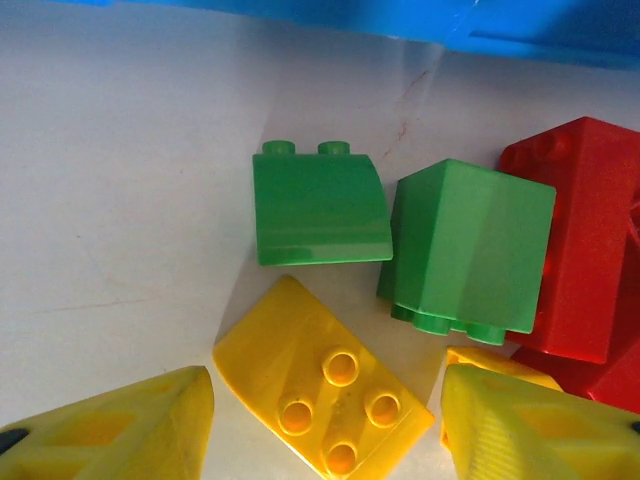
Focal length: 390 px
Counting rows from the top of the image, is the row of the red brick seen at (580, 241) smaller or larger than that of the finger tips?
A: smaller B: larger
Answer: A: smaller
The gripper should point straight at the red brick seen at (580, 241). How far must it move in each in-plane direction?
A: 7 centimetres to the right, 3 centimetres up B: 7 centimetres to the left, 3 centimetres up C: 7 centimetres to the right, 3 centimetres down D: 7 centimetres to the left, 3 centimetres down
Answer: A: 7 centimetres to the right, 3 centimetres up
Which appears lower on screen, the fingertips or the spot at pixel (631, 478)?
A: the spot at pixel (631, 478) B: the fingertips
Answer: A: the spot at pixel (631, 478)
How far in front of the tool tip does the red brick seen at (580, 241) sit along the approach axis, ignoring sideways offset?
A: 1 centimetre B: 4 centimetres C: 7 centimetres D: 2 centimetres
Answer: D: 2 centimetres
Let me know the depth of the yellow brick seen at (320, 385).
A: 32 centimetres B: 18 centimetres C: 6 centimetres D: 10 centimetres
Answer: D: 10 centimetres
